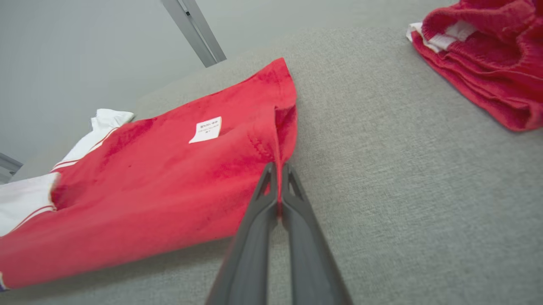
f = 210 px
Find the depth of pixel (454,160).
roughly 14.1 centimetres

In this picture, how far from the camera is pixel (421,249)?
roughly 12.2 centimetres

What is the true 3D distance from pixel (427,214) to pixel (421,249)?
roughly 2.3 centimetres

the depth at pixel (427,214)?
roughly 13.0 centimetres

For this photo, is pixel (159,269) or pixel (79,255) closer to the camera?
pixel (79,255)

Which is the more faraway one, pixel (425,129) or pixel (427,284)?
pixel (425,129)

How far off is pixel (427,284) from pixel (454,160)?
roughly 8.3 centimetres

